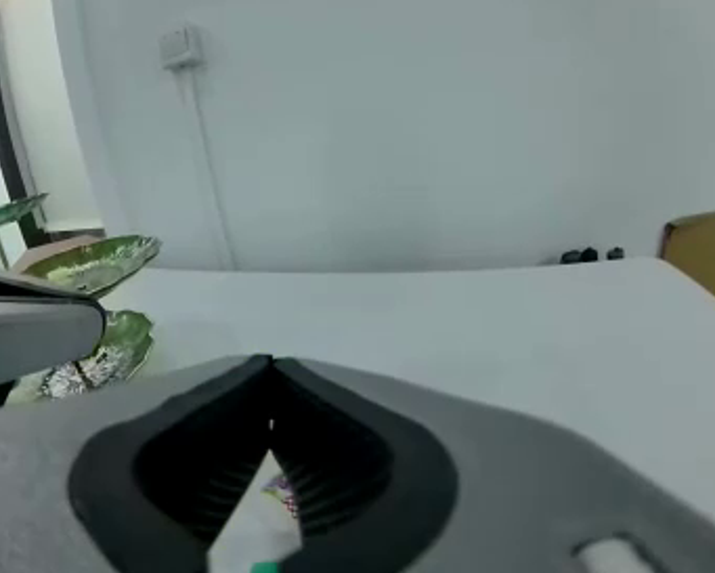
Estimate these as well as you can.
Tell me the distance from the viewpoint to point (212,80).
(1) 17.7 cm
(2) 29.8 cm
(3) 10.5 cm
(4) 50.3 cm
(4) 50.3 cm
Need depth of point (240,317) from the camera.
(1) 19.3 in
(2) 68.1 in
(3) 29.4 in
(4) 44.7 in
(1) 19.3 in
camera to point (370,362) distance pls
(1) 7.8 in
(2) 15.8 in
(2) 15.8 in
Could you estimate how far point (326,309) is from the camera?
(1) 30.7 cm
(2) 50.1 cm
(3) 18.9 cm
(2) 50.1 cm
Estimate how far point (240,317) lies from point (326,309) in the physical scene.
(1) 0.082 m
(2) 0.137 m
(2) 0.137 m
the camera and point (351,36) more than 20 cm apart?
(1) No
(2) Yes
(2) Yes
